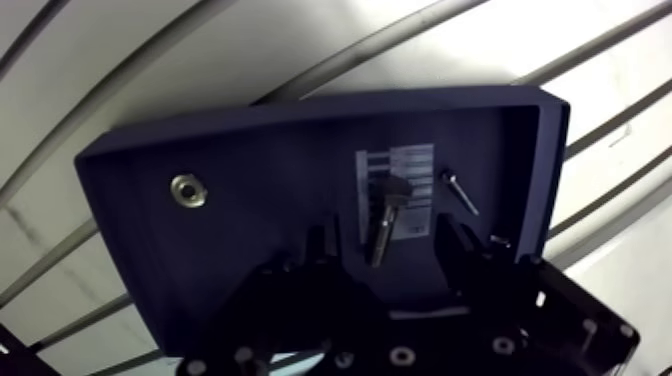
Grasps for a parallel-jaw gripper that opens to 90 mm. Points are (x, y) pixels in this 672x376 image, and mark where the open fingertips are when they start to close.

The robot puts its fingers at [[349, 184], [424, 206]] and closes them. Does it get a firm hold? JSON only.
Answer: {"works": true}

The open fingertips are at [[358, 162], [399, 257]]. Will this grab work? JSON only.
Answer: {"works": false, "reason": "slips"}

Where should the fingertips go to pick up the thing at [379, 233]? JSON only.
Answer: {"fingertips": [[346, 216], [412, 227]]}

